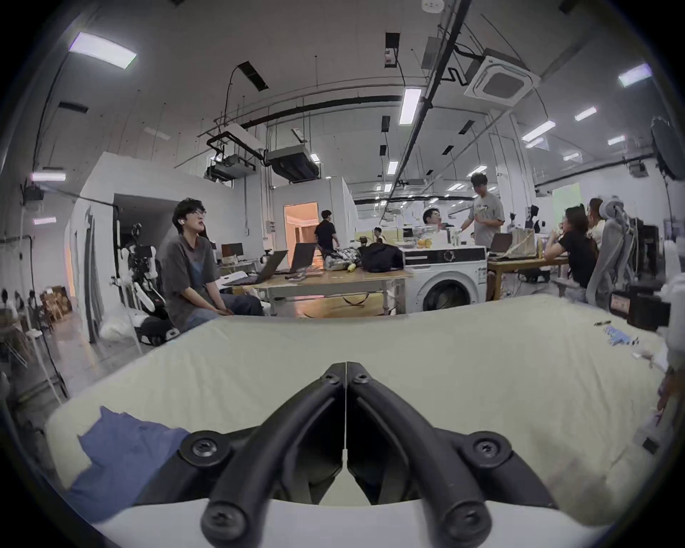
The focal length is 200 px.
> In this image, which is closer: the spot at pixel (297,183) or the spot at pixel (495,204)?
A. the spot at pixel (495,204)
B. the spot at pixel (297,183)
A. the spot at pixel (495,204)
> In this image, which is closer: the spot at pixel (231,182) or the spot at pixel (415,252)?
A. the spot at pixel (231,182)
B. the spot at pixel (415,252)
B. the spot at pixel (415,252)
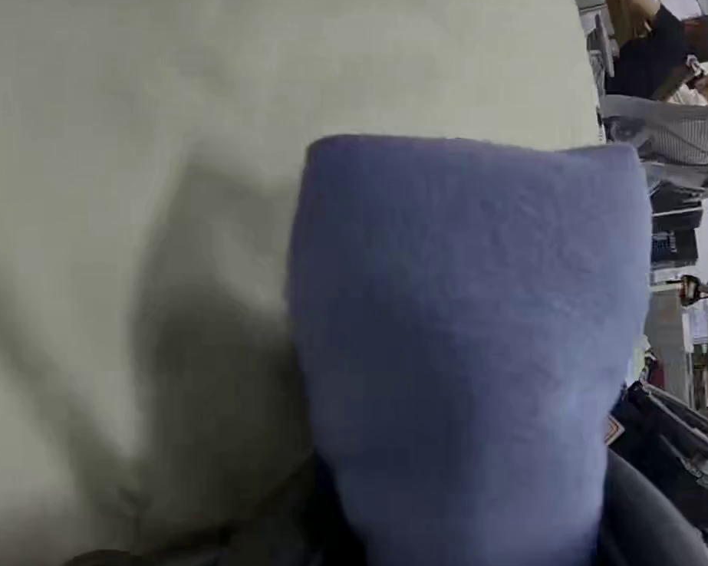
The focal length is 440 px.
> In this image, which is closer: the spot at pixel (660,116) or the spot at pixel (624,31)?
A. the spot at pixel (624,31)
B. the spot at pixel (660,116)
B. the spot at pixel (660,116)
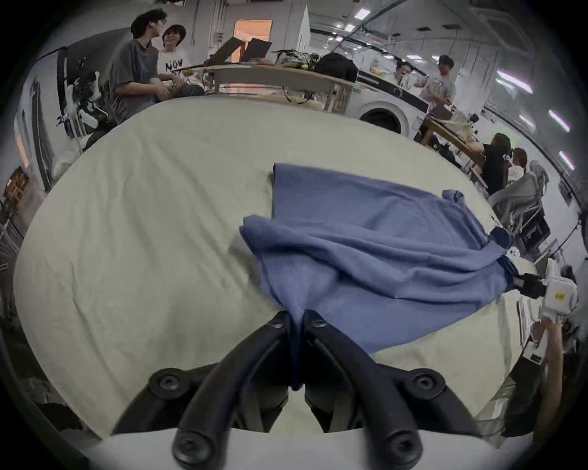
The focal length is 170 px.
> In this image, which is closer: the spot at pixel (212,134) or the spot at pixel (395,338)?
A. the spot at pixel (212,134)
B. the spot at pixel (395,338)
B. the spot at pixel (395,338)
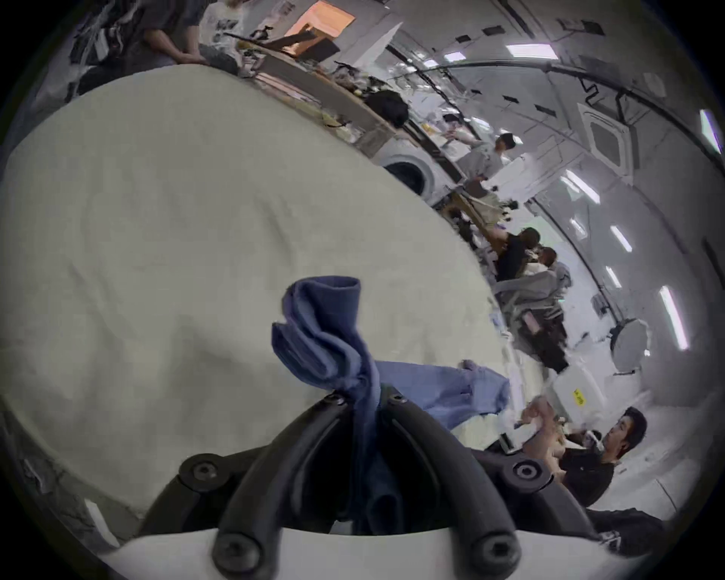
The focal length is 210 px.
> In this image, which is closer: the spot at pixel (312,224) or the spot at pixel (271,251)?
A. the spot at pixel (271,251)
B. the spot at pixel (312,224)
A. the spot at pixel (271,251)
